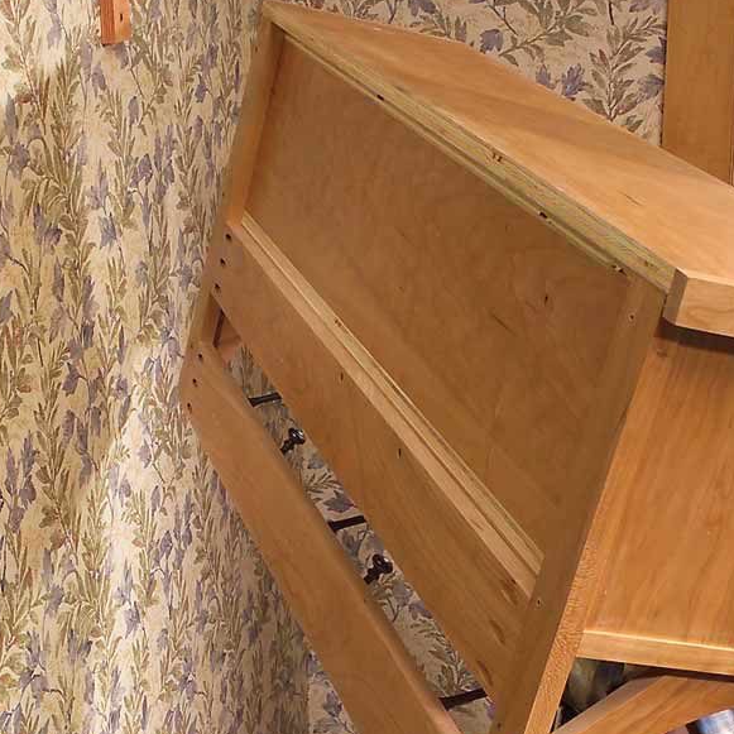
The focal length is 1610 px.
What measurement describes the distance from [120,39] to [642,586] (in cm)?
116

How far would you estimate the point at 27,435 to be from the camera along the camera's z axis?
70.4 inches

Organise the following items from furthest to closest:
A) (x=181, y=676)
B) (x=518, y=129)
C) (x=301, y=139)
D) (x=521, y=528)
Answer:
(x=181, y=676) > (x=301, y=139) > (x=518, y=129) > (x=521, y=528)

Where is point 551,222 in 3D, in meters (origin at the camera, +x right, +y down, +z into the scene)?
(0.13, -0.10, 1.13)

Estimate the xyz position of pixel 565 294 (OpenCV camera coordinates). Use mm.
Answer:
(137, -49, 1123)

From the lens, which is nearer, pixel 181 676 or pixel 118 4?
pixel 118 4

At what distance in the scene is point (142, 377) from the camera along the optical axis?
214 cm

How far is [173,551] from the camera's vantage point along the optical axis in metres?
2.31

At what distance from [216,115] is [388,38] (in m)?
0.67

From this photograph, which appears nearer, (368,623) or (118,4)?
(368,623)

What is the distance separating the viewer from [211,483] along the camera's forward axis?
2.48 metres

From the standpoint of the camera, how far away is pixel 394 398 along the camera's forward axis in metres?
1.39

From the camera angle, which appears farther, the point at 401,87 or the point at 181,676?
the point at 181,676

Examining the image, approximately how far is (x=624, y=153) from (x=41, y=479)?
0.78 metres

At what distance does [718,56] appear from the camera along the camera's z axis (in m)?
2.65

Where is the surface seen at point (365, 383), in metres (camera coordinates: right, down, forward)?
(0.00, 0.01, 1.43)

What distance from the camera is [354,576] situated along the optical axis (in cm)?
154

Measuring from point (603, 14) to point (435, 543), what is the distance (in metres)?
1.62

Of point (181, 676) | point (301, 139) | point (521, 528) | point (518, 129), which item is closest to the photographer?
point (521, 528)

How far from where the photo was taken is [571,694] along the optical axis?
4.79 ft

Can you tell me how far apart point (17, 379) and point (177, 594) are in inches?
26.1

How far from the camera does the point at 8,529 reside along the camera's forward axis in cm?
174

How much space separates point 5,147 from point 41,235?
0.44ft
